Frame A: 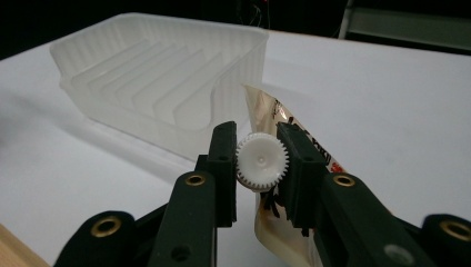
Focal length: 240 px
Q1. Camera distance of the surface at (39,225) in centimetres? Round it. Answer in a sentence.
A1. In camera coordinates, the surface at (39,225) has a depth of 21 cm.

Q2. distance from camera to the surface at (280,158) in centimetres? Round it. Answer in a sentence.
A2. In this image, the depth of the surface at (280,158) is roughly 9 cm.

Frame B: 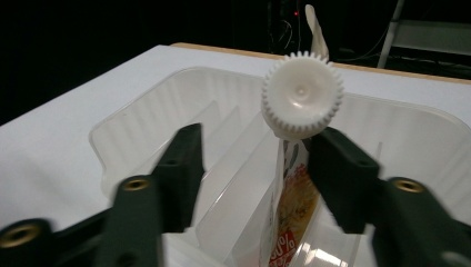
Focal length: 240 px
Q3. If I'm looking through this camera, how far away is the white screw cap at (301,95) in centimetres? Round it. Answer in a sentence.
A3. The scene depth at the white screw cap at (301,95) is 10 cm.

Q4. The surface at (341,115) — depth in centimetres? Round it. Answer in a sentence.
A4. From where the picture was taken, the surface at (341,115) is about 19 cm away.

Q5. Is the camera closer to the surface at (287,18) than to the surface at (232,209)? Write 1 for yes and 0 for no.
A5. 0

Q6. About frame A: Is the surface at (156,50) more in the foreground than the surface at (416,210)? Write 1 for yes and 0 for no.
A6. 0

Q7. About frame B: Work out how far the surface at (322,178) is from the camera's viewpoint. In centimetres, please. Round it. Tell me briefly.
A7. The surface at (322,178) sits 9 cm from the camera.

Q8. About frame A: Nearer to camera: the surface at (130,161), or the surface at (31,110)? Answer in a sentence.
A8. Between the surface at (130,161) and the surface at (31,110), the lens is nearest to the surface at (130,161).

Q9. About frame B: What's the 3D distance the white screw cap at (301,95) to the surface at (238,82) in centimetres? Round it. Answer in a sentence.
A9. In the real scene, the white screw cap at (301,95) and the surface at (238,82) are separated by 14 cm, point to point.

